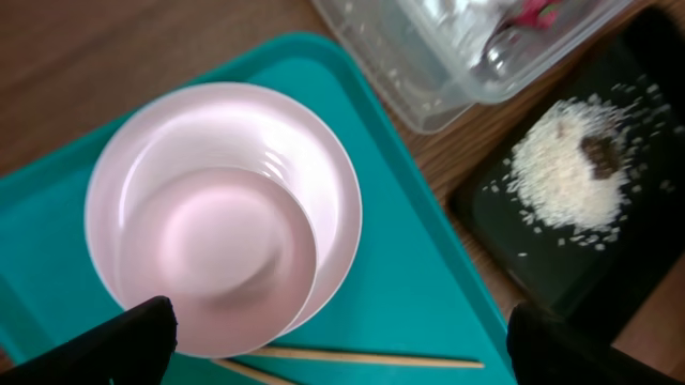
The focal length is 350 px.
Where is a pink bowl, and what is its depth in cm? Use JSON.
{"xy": [217, 251], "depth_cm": 25.8}
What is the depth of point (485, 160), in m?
0.311
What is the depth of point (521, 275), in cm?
31.8
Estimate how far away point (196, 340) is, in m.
0.229
